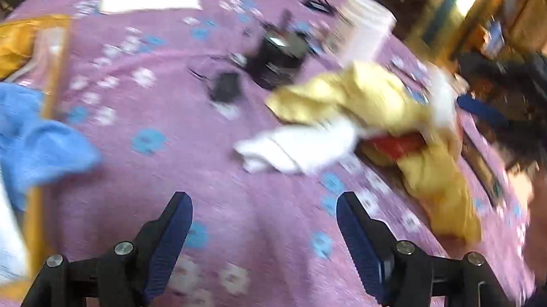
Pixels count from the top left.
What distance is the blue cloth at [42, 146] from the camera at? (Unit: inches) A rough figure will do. 4 in
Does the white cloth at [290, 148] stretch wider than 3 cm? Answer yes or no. yes
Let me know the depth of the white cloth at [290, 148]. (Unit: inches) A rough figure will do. 8 in
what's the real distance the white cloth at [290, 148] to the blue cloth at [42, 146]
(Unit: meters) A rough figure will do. 0.18 m
